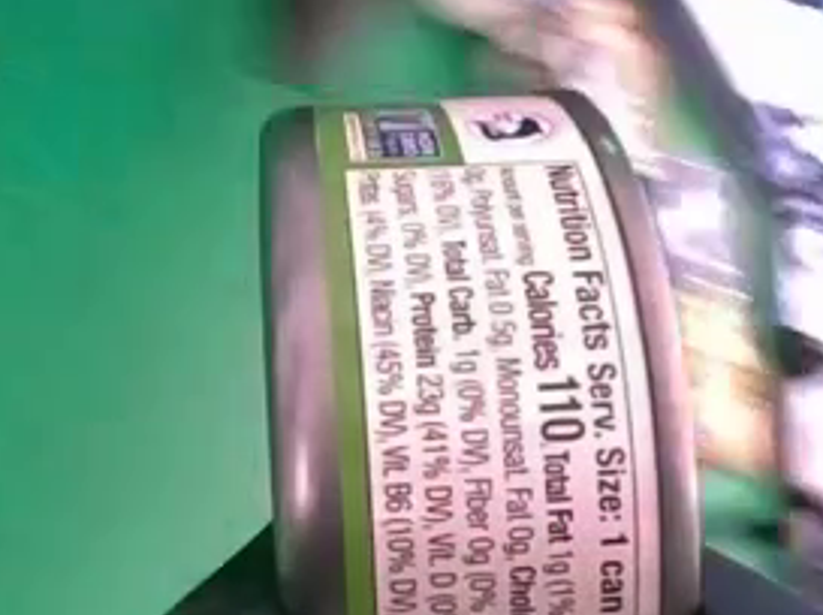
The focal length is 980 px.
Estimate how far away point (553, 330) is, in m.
0.078
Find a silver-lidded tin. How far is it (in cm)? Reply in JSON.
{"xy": [477, 396], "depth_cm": 7.6}
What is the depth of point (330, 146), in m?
0.087
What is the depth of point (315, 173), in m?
0.085
